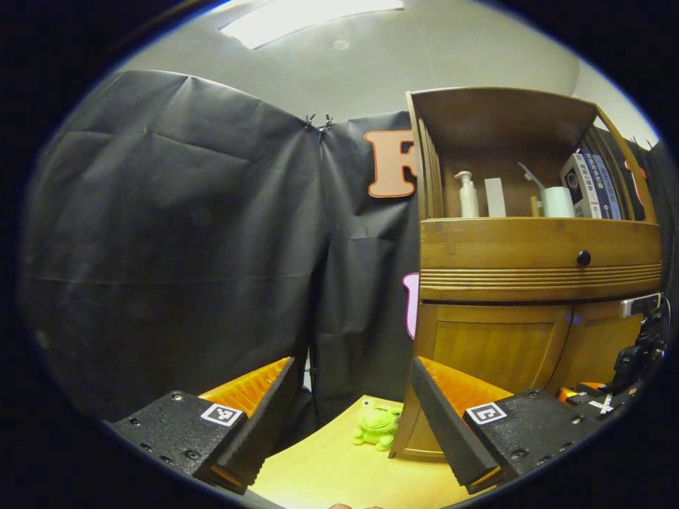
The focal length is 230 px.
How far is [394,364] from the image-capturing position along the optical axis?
27.34 inches

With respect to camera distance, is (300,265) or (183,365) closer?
(183,365)

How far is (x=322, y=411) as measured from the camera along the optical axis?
2.238 feet

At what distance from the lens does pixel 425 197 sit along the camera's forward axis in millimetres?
375

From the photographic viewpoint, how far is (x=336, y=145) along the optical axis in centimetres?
85.3

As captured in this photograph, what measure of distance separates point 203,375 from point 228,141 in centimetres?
68.4

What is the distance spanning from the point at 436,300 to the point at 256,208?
1.648 ft

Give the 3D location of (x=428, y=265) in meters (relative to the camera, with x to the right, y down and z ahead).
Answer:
(0.135, 0.019, 0.326)

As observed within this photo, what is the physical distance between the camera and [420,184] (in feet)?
1.257

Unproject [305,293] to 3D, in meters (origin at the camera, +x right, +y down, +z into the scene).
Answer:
(-0.095, 0.119, 0.605)

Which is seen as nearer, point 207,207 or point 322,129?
point 207,207

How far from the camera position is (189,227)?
0.424 m

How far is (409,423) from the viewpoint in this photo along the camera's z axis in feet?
1.068

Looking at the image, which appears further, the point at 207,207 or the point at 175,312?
the point at 207,207

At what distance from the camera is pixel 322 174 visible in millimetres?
841

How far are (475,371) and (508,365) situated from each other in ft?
0.188

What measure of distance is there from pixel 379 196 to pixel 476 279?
561 mm

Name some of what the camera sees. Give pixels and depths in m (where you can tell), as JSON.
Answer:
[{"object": "pump bottle", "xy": [467, 194], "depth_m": 0.497}, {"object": "round knob", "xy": [583, 257]}, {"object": "yellow table", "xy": [340, 474]}, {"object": "green frog toy", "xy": [377, 424], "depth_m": 0.417}, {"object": "cabinet", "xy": [538, 254], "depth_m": 0.231}]
